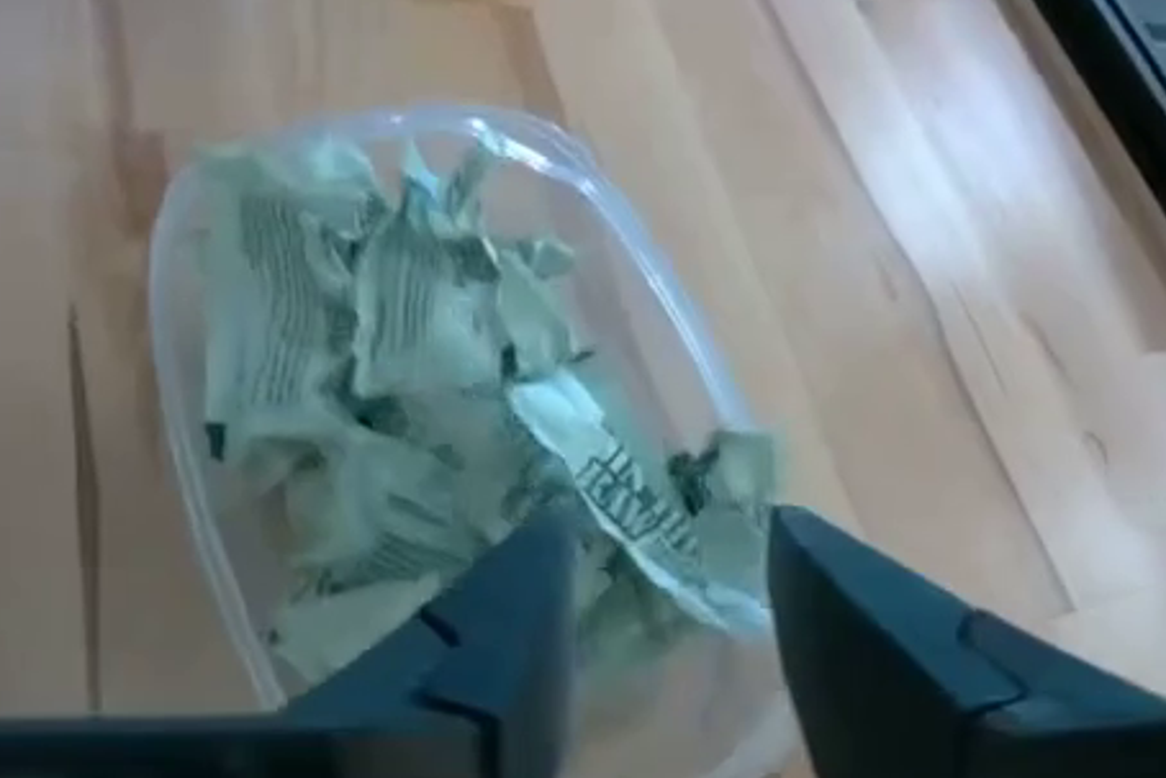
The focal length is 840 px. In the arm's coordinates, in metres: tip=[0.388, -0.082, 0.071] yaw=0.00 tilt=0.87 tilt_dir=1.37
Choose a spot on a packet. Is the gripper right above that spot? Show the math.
Packet: pixel (643, 496)
Going straight down, the gripper lands at: (617, 628)
Gap right in the image ≈ 0.002 m
Gap up in the image ≈ 0.021 m
Image right, in the arm's axes = (cos(yaw), sin(yaw)) = (cos(0.00), sin(0.00)) = (1.000, 0.000)
Image up, in the arm's axes = (-sin(yaw), cos(yaw)) = (0.000, 1.000)
Move = gap right × image right + gap up × image up = 0.002 × (1.000, 0.000) + 0.021 × (0.000, 1.000) = (0.002, 0.021) m
New position = tip + move = (0.388, -0.082) + (0.002, 0.021) = (0.390, -0.061) m
Distance to move = √(0.002² + 0.021²) = 0.021 m
Lined up (within 0.02 m)? 0.021 ≥ 0.02, so no
